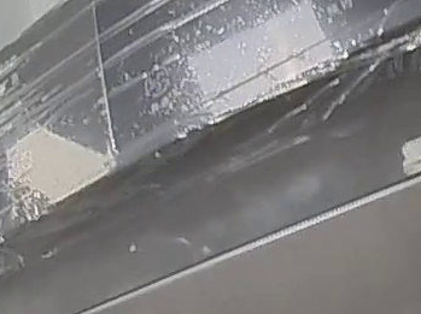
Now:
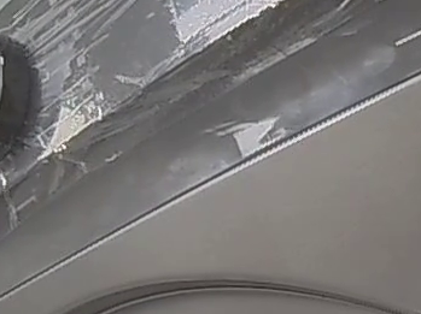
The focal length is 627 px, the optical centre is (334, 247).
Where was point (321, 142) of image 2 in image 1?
[245, 263]
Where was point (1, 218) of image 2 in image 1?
out of view
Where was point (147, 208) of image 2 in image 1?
[79, 308]
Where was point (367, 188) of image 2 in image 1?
out of view
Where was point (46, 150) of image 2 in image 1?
out of view
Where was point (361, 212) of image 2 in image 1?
out of view
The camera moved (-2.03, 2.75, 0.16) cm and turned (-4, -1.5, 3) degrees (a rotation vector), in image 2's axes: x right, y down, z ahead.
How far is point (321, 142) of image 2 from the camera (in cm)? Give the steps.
Match in image 1: (245, 263)
Lens distortion: small
Corrected for the turn = (245, 263) rotated by (4, 1.5, -3) degrees = (261, 223)
Shift in y = 223 - 142 = 81 px
Pixels from centre = 223 - 247 = -24 px
Depth = (focal length * move down - pixels from centre * move ahead) / shift = (627 * 2.75 - (-24) * 0.16) / 81 = (1724.25 - (-3.84)) / 81 = 1728.09 / 81 = 21.3 cm
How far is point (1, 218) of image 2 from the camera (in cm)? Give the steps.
Match in image 1: out of view, so can't triangulate
Depth by eye ~ 26.8 cm
